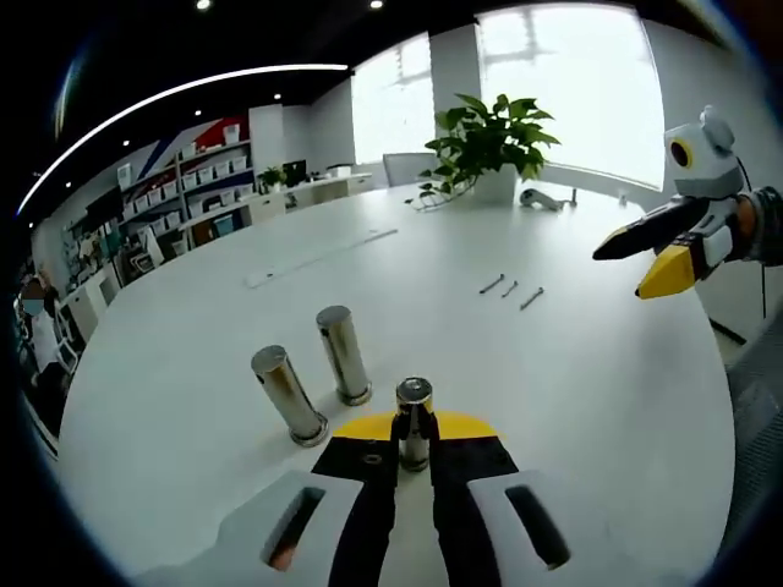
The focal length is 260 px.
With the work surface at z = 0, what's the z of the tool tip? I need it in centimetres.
3 centimeters

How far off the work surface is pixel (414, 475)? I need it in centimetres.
0 centimeters

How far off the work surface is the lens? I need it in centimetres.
14 centimeters

